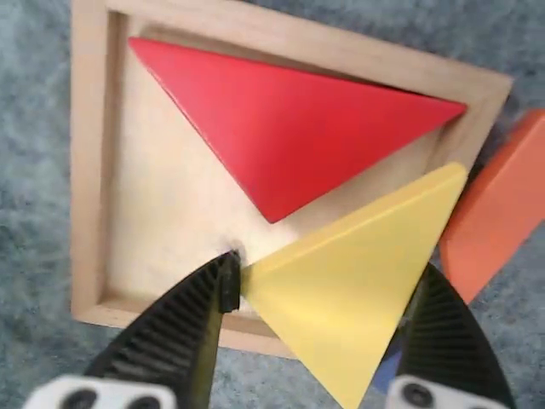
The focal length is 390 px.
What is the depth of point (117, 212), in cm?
14.0
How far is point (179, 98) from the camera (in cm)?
11.2
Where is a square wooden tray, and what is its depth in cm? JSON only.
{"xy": [85, 170], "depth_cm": 12.9}
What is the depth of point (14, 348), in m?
0.177
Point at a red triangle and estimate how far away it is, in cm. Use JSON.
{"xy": [281, 127], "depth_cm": 11.4}
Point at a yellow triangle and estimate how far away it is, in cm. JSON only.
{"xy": [350, 299], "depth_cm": 11.7}
